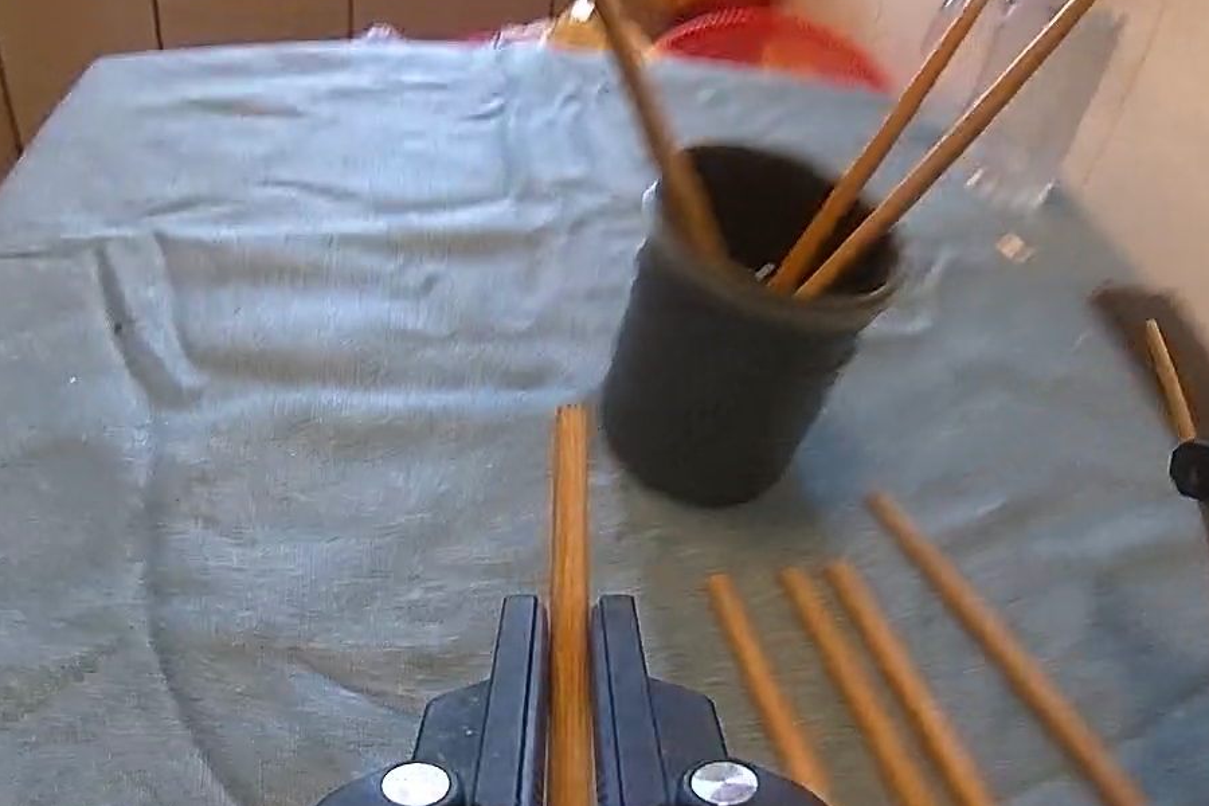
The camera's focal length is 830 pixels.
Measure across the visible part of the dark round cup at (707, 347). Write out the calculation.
True size ~ 12.3 cm
Edges: (631, 474), (815, 169)
Size in pixels = sqrt((815 - 631)**2 + (474 - 169)**2) = 356 px
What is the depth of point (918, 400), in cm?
34.5
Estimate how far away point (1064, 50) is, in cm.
41.9
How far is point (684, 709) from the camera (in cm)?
9.4
